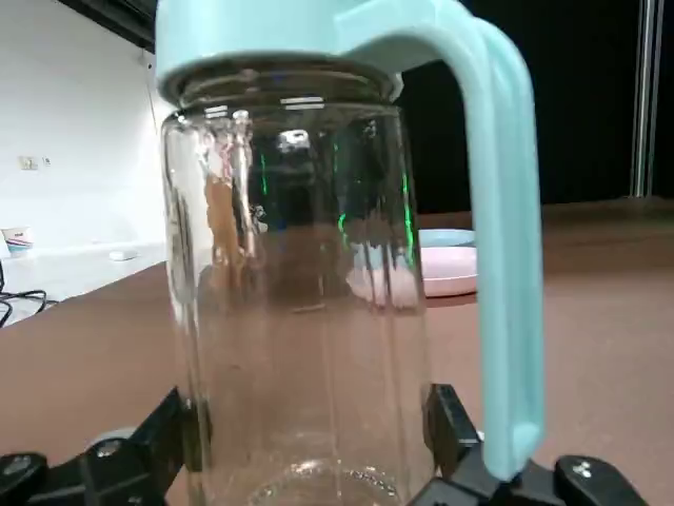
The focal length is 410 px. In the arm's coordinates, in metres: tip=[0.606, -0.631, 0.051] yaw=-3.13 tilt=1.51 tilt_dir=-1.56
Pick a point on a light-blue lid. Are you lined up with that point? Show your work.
Light-blue lid: pixel (274, 41)
Where the gripper would land if it went straight down: (331, 505)
Gap right in the image ≈ 0.006 m (measured in the arm's xy plane; from this camera angle, the point appears left of the landing spot)
Gap up in the image ≈ -0.043 m (measured in the arm's xy plane; from this camera angle, the point appears above the landing spot)
Image right, in the arm's axes = (cos(yaw), sin(yaw)) = (cos(-3.13), sin(-3.13)) = (-1.000, -0.012)
Image up, in the arm's axes = (-sin(yaw), cos(yaw)) = (0.012, -1.000)
Move = gap right · image right + gap up · image up = 0.006 · (-1.000, -0.012) + (-0.043) · (0.012, -1.000) = (-0.007, 0.043) m
Goal = tip + move = (0.606, -0.631) + (-0.007, 0.043) = (0.599, -0.588) m
Length of the move = √((-0.007)² + 0.043²) = 0.044 m
Lined up (within 0.02 m)? 0.044 ≥ 0.02, so no
